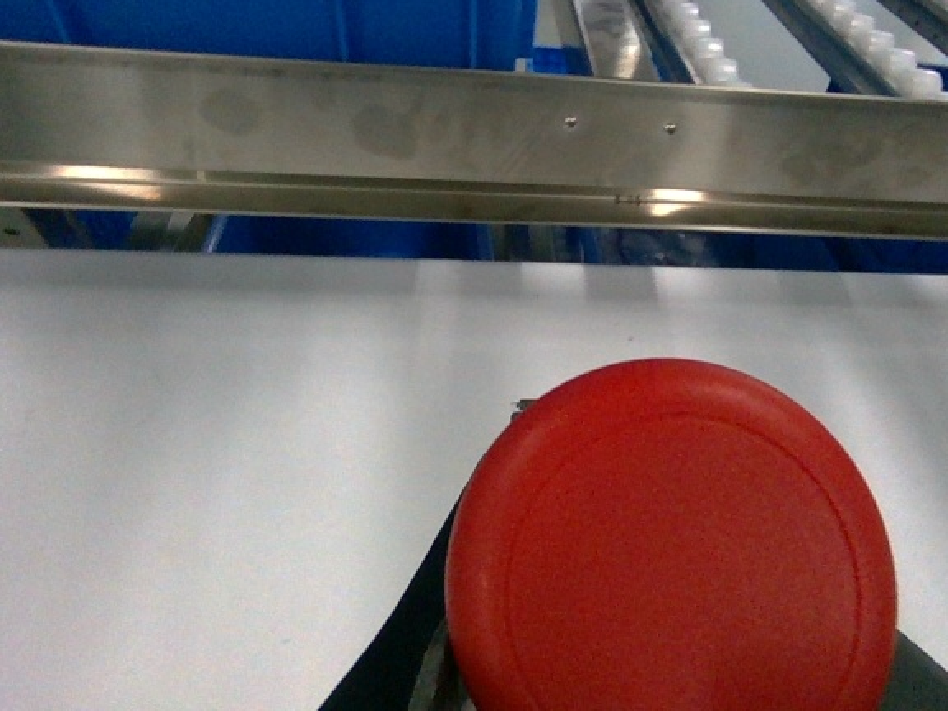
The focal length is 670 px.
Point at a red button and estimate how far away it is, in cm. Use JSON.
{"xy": [673, 543], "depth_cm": 6.2}
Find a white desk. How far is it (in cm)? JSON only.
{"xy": [216, 466], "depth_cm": 39.0}
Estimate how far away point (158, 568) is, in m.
0.354
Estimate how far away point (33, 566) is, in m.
0.349
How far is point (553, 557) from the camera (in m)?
0.062
